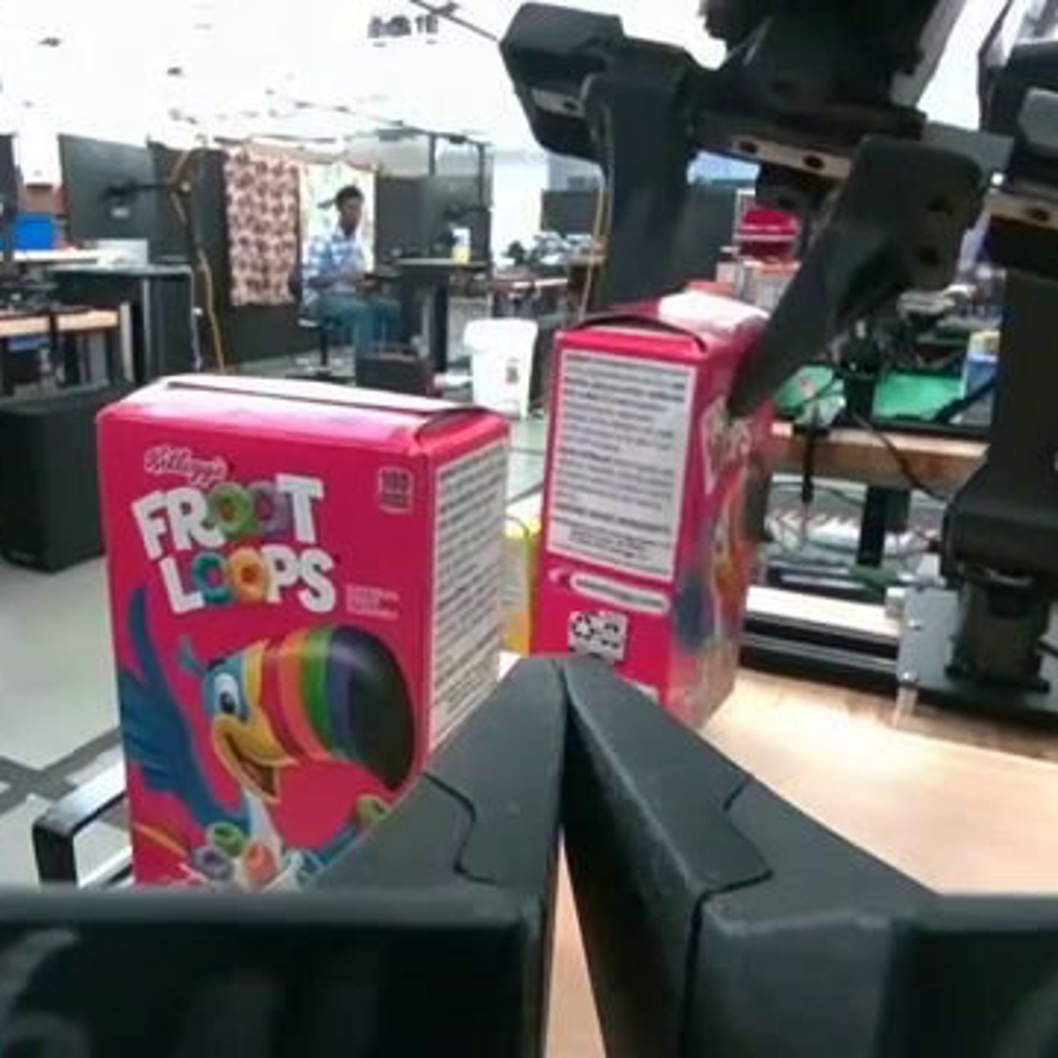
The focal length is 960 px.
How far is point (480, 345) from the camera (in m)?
5.047
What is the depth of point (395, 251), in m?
4.979
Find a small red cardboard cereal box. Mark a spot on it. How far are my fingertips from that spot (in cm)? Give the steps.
Where the fingertips would meet: pixel (569, 705), depth ≈ 11.0 cm
Small red cardboard cereal box: pixel (301, 495), depth ≈ 17.9 cm
Forward = object depth - fingertip depth = 17.9 - 11.0 = 6.9 cm
Right of the fingertips ≈ -4.4 cm
Down from the fingertips ≈ -2.7 cm
Distance = √(forward² + right² + down²) = √(6.9² + (-4.4)² + (-2.7)²) = 8.6 cm
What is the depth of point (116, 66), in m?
4.609
